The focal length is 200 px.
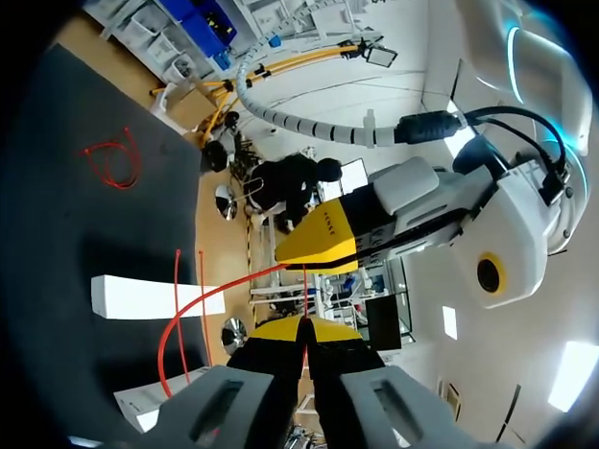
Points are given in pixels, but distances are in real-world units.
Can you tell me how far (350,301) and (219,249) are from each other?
2.007m

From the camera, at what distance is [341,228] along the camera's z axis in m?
0.099

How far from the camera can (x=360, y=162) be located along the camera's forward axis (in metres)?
2.353

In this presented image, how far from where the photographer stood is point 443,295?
2.834m

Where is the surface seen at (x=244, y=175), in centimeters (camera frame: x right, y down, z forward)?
(-68.8, -61.6, 240.7)

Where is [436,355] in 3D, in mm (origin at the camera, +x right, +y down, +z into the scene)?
(3016, 2899, 3002)

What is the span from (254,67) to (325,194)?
5.575ft

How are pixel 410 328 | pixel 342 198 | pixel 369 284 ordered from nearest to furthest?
pixel 342 198
pixel 369 284
pixel 410 328

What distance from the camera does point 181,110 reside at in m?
1.051

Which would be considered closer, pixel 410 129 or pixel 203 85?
pixel 410 129

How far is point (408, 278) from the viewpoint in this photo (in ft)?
16.921

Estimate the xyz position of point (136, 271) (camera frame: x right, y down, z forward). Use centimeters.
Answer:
(-33.9, 9.5, 31.0)

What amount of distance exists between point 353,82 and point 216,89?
159.0 cm

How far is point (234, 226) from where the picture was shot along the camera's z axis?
2.064 meters

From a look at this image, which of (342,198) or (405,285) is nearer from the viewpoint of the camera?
(342,198)

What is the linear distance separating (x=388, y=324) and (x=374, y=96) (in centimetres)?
278.8

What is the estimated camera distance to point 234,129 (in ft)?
7.416

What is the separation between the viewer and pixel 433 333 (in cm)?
329.3

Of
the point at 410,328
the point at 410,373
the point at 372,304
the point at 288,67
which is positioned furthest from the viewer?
the point at 410,328

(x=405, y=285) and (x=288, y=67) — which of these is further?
(x=405, y=285)

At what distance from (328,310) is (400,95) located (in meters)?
2.873

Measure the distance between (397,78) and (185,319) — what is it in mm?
2940

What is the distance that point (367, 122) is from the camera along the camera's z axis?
0.085 m
